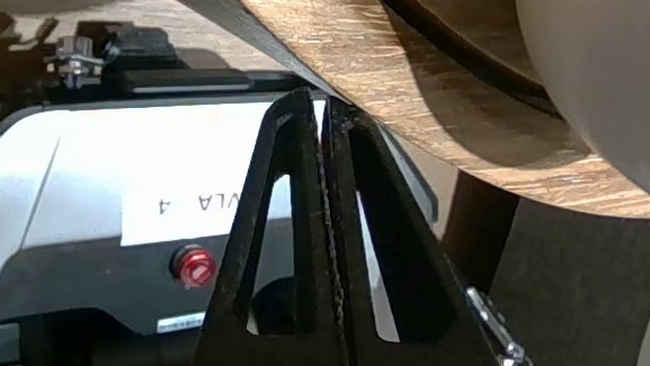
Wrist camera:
Given the surface at (x=628, y=363) and the surface at (x=103, y=199), the farther one from the lens is the surface at (x=628, y=363).
Measured from the camera, the farther of the surface at (x=649, y=341) and the white label near (x=150, y=203) is the surface at (x=649, y=341).
The depth of the surface at (x=530, y=261) is 32.3 inches.
The white label near (x=150, y=203) and the surface at (x=162, y=217) are 0.6 inches apart.
Comparing how far the surface at (x=162, y=217) and the surface at (x=566, y=292) are from the camera, the farther is the surface at (x=566, y=292).
The surface at (x=103, y=345) sits 22.5 inches from the camera.
